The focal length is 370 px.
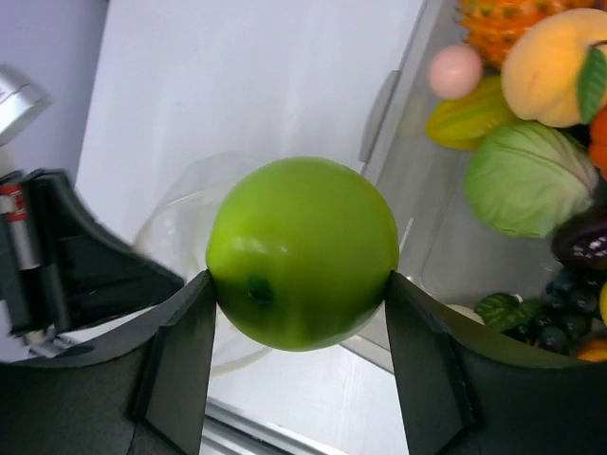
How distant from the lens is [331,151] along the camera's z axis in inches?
18.22

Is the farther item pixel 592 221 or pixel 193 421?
pixel 592 221

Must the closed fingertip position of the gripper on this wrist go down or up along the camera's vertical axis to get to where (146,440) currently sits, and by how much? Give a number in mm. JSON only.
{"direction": "down", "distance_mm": 24}

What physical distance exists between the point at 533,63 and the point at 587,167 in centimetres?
9.2

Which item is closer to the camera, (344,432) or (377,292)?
(377,292)

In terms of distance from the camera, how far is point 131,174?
24.92 inches

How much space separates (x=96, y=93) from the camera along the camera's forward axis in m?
0.710

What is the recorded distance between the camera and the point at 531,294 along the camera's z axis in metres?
0.347

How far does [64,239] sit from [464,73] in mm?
333

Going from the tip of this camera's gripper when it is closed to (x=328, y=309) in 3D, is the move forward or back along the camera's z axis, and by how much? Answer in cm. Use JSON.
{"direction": "back", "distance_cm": 2.5}

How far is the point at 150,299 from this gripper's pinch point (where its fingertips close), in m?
0.161

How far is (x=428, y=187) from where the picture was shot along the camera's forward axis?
40.3 centimetres

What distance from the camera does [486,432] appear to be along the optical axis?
0.217 ft

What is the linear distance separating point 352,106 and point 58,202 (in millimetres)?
340

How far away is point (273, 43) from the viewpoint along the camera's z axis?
0.523 metres

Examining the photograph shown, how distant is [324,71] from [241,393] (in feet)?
1.423

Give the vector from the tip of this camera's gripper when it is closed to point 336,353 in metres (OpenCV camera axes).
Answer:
(0.035, 0.122, 0.281)

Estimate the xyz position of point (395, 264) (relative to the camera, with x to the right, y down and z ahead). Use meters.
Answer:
(0.033, 0.012, 0.139)

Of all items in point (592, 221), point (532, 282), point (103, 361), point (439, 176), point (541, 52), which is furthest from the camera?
point (439, 176)

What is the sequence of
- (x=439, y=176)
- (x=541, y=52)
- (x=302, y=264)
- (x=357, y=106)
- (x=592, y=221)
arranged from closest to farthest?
(x=302, y=264), (x=541, y=52), (x=592, y=221), (x=439, y=176), (x=357, y=106)

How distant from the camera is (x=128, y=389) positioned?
0.067m

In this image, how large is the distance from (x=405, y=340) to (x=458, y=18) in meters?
0.353

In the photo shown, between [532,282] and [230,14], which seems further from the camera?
[230,14]

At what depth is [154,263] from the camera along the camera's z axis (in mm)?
260

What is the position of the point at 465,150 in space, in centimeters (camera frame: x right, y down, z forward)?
(16.5, -8.5, 38.5)

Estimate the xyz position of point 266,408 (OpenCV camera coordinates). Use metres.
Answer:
(-0.051, 0.222, 0.464)

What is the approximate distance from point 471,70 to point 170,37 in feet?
1.713
